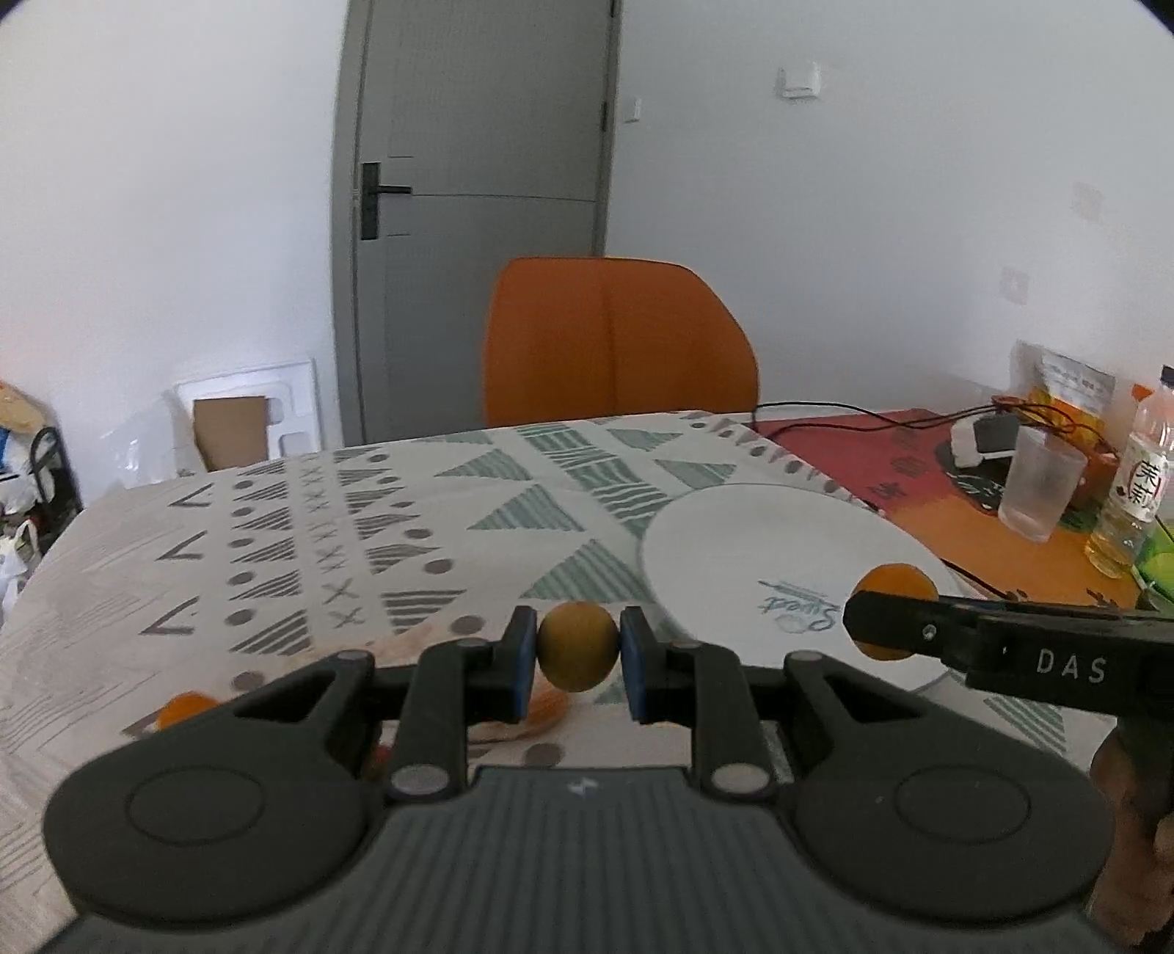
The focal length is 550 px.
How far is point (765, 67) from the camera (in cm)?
91.6
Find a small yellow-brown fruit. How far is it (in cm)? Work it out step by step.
Pixel: (577, 634)
Edges: (577, 602), (577, 691)
Size in the image = 691 − 602 = 89 px
Actual size ≈ 2.3 cm
Depth = focal length × actual size / size in the image = 550 × 2.3 / 89 = 14.2 cm
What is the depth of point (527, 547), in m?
0.351
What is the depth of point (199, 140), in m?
0.995
